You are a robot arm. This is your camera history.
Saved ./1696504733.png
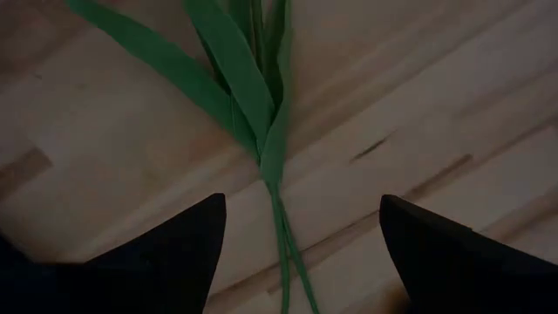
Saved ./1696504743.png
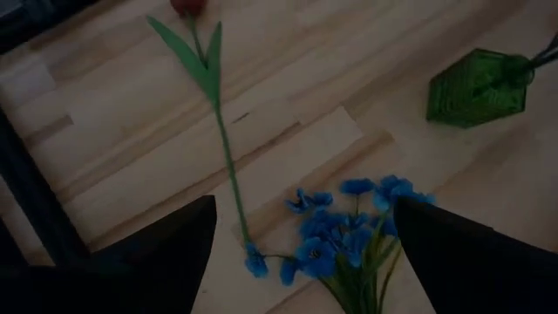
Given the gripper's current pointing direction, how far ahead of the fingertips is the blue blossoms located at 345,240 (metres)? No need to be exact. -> That'd be 0.13 m.
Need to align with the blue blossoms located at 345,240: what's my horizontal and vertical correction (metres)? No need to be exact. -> That's 0.05 m right and 0.11 m down.
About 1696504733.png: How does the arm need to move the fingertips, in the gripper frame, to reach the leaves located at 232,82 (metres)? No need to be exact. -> Head 0.03 m left, 0.04 m up and 0.05 m forward.
